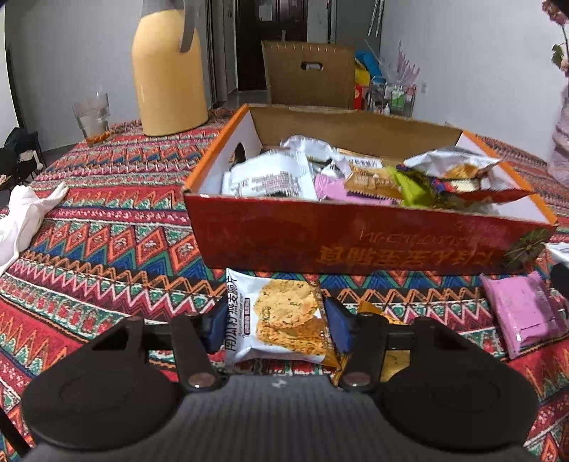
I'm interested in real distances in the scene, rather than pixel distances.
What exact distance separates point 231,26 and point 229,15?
227mm

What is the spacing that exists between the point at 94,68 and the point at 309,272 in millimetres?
3293

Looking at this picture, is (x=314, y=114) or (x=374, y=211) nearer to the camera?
(x=374, y=211)

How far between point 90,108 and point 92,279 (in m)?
0.434

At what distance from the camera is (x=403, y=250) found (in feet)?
0.569

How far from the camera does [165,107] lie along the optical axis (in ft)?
1.348

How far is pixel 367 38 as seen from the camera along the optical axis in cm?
213.2

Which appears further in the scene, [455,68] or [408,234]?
[455,68]

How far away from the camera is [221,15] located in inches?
105.98

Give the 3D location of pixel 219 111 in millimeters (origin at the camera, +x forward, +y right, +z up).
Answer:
(542, -137, 285)

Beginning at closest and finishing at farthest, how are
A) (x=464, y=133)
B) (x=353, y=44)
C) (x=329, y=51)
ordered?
(x=464, y=133), (x=329, y=51), (x=353, y=44)

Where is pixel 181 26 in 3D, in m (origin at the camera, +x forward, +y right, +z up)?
(0.325, -0.169, 0.361)

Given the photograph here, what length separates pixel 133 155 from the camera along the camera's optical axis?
0.385 metres

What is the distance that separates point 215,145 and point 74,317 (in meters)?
0.187

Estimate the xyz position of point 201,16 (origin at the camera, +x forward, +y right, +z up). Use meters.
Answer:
(2.160, -0.910, 2.540)

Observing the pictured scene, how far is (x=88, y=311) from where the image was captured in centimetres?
16.5

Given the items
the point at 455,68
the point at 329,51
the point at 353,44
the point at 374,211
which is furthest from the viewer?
the point at 353,44

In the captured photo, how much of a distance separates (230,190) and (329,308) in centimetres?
10.1

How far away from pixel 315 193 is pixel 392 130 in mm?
246

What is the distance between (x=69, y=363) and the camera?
51 millimetres

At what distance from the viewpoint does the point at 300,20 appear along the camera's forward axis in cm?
329.9

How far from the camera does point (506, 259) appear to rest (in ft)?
0.570
